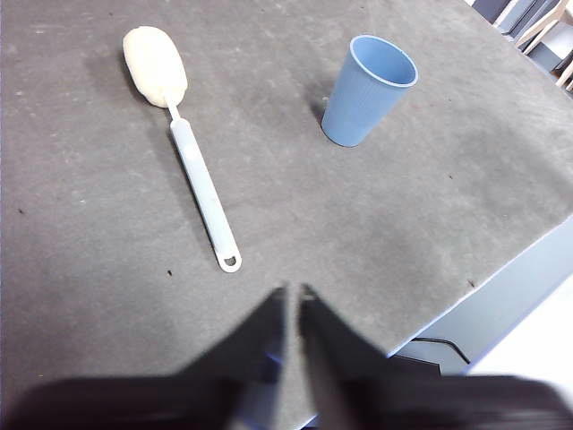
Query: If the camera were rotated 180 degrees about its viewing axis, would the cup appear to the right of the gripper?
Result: no
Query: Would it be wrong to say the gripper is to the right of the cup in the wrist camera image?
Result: yes
